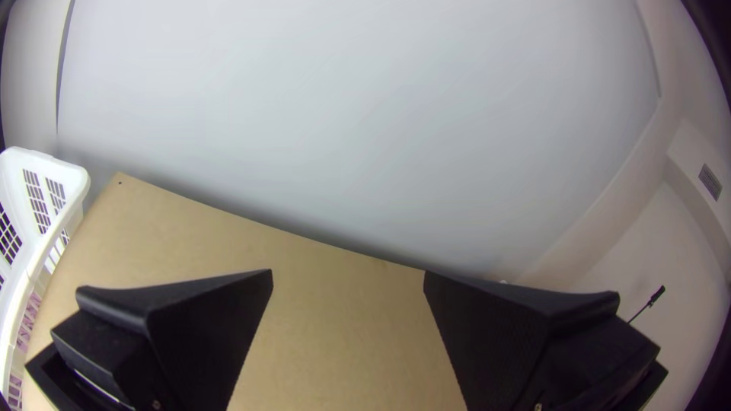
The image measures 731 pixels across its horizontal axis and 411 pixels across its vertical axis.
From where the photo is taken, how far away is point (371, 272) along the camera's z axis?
22.06 inches

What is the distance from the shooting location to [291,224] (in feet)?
2.16

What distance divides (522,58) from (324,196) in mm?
570

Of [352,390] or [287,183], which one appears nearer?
[352,390]

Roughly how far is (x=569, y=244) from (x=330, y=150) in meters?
1.25

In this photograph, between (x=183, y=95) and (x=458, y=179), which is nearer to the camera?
(x=183, y=95)

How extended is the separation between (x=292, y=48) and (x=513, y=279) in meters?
1.27

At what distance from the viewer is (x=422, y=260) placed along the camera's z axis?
823 millimetres

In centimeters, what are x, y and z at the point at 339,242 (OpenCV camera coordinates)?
(-2.1, 8.8, 72.0)

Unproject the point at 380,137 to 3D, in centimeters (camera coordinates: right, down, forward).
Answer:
(6.9, -15.1, 52.4)

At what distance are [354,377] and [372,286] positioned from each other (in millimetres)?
207

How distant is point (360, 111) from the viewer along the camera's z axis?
1.583 ft

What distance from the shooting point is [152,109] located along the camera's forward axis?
0.41m

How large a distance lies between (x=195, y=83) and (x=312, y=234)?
0.47 m

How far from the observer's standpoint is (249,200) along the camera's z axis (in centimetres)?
59.3

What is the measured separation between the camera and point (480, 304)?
68 mm

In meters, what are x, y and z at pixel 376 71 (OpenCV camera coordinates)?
(0.054, -0.254, 0.433)

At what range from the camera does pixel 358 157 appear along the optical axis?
0.55 meters

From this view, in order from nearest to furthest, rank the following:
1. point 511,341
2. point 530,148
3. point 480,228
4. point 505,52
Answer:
point 511,341, point 505,52, point 530,148, point 480,228

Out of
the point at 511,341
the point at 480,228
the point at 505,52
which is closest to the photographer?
the point at 511,341

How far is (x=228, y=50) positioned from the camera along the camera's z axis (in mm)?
372

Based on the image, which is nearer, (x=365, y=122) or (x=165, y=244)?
(x=165, y=244)

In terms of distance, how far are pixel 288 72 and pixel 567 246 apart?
1.38 metres
